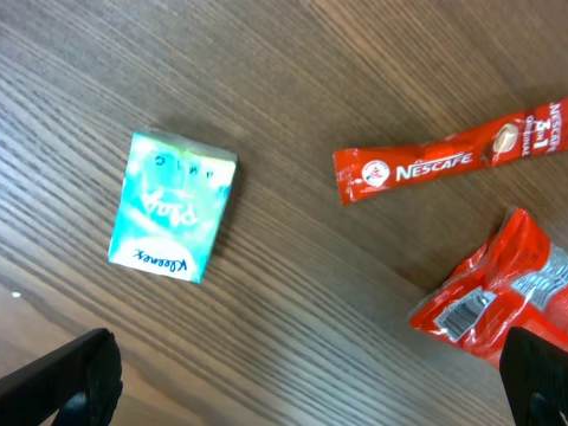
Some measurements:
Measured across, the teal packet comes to 5.0 centimeters.
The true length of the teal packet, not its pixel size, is 7.4 centimeters.
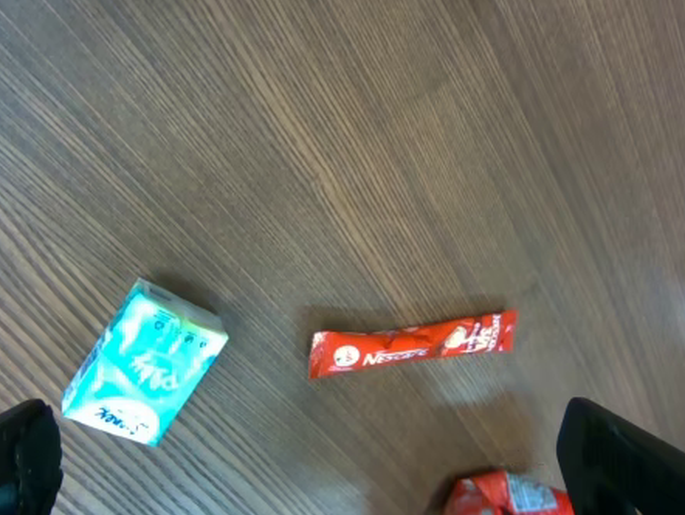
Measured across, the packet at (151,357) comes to 5.2 centimeters.
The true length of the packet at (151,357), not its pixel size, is 7.5 centimeters.
